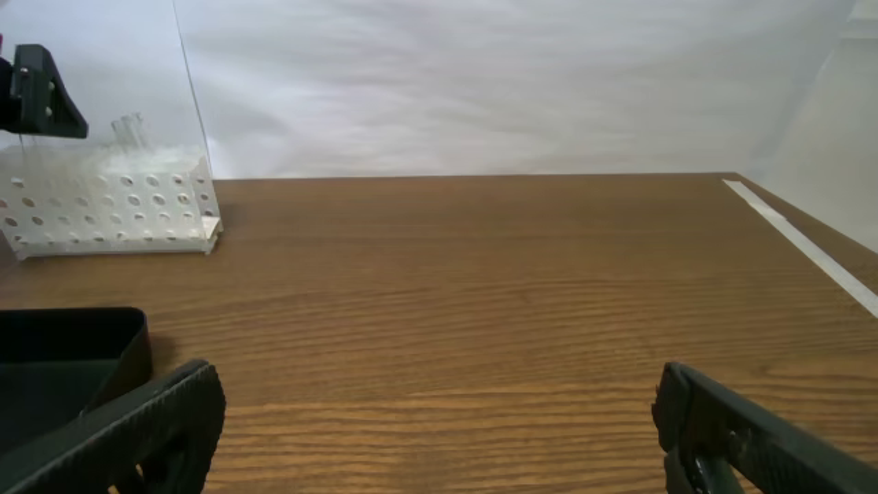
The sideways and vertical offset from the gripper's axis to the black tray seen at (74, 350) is 26.6 cm left and 14.3 cm down.
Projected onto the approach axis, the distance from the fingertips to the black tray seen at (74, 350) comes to 17.2 cm.
